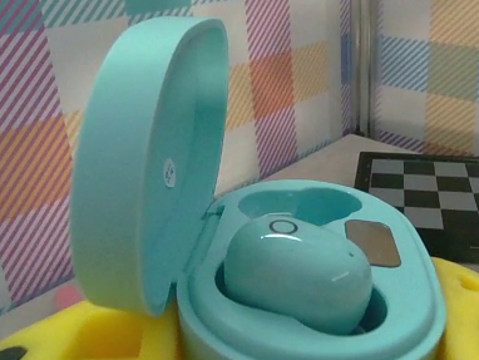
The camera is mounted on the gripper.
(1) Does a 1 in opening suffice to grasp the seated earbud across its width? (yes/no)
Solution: yes
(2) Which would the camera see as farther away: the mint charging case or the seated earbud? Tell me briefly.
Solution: the mint charging case
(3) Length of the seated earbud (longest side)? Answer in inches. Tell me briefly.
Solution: 0.8 in.
